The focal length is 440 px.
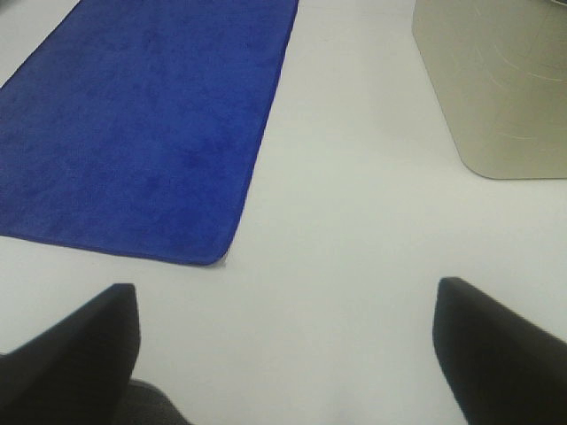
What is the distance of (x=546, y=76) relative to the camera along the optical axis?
314mm

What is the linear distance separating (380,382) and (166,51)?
1.387ft

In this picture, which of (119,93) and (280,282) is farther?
(119,93)

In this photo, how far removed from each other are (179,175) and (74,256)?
0.11 m

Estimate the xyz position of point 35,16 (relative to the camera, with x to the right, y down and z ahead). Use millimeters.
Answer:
(-315, -230, 568)

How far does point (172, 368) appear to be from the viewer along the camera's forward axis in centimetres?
31.2

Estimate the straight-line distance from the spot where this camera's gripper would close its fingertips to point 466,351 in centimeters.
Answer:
4.6

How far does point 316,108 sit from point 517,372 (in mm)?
407

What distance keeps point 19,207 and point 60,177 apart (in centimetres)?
4.2

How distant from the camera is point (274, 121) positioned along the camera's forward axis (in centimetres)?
45.7

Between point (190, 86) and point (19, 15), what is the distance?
27.1 cm

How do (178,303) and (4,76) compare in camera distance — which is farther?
(4,76)

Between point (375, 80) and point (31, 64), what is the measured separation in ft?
1.28

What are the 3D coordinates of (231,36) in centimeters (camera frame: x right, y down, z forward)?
(-6.4, -19.7, 54.5)

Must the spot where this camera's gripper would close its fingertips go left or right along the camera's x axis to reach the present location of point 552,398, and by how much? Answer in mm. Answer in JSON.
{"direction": "right", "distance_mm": 43}

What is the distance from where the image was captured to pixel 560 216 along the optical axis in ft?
1.28

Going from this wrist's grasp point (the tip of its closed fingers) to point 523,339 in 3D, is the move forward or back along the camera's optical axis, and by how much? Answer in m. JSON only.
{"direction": "back", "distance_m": 0.035}

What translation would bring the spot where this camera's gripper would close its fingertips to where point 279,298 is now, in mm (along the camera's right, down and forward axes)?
(-3, 47, 220)

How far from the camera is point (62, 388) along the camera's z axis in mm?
81

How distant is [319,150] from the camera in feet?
1.42

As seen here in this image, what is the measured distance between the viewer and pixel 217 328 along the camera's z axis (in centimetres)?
32.8

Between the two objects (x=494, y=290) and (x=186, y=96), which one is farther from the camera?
(x=186, y=96)

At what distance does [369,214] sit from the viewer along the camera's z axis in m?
0.39

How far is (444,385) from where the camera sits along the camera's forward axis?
0.997 ft

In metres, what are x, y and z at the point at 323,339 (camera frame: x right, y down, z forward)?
(0.029, 0.104, 0.324)
